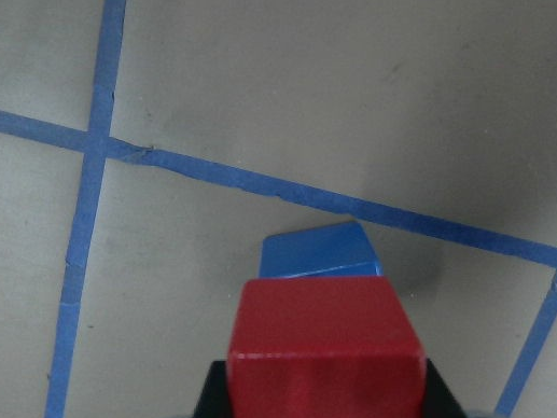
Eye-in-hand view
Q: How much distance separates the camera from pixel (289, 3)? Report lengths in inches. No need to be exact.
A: 8in.
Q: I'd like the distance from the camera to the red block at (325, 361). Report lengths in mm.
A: 126mm.
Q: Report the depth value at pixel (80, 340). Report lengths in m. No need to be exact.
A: 0.26m.
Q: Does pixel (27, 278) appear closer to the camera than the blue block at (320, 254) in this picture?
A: No.
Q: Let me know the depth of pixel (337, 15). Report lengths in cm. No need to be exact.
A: 22cm.
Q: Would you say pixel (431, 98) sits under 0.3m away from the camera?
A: Yes.
